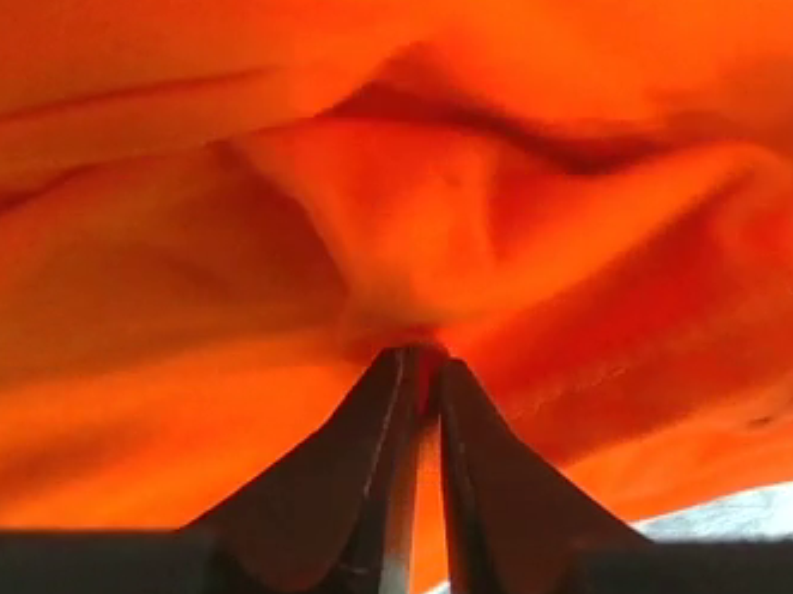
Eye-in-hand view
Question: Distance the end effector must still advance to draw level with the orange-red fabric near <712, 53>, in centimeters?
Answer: Roughly 4.2 centimeters ahead of the tips.

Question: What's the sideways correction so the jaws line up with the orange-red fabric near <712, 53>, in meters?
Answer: 0.047 meters right, roughly.

